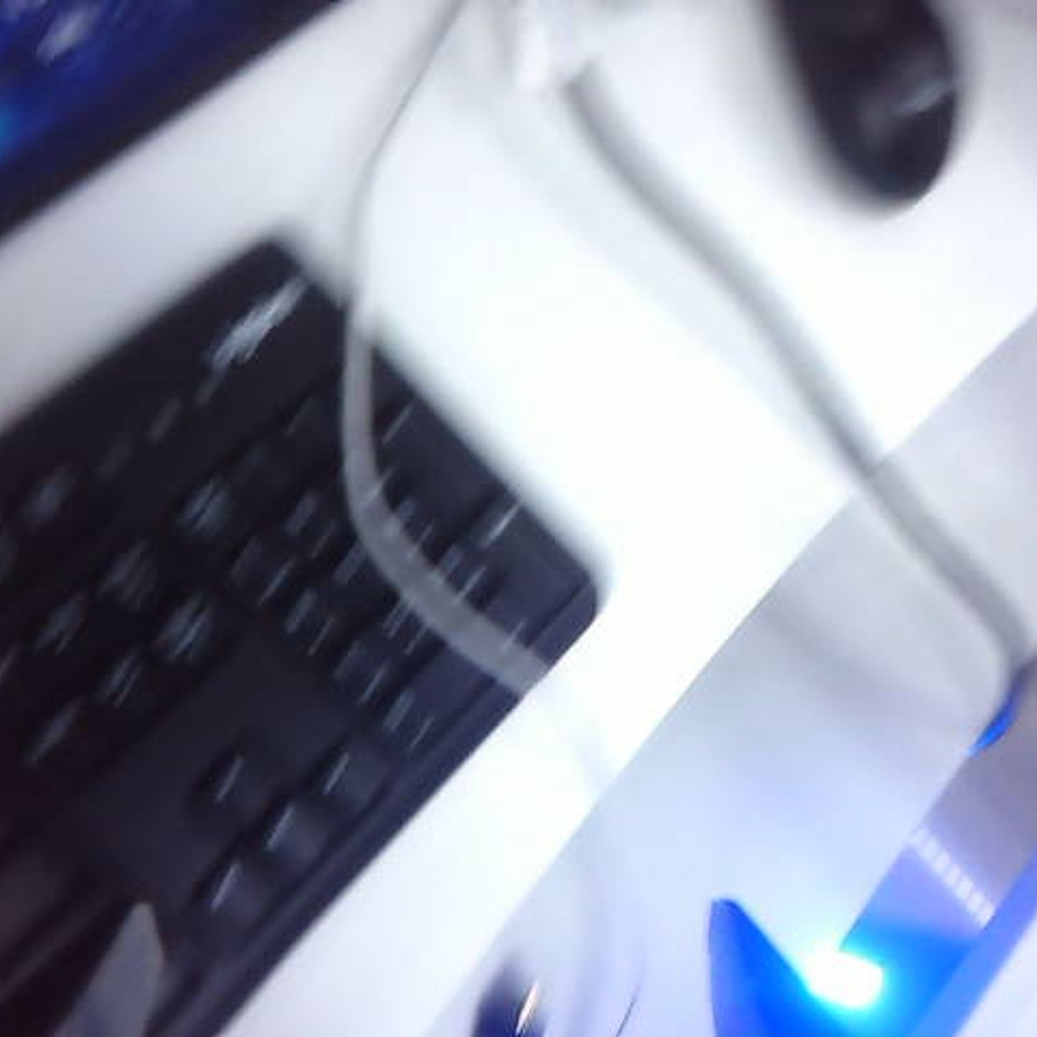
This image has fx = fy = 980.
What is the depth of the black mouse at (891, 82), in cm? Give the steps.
Physical size ≈ 5.2 cm
Edge pixels: (814, 110), (956, 60)
Size in pixels = √((956 − 814)² + (110 − 60)²) = 151 px
Depth = focal length × physical size ÷ size in pixels = 980 × 5.2 ÷ 151 = 33.7 cm
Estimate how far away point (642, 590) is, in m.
0.318
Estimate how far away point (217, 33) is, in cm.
28.9
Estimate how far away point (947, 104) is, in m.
0.348
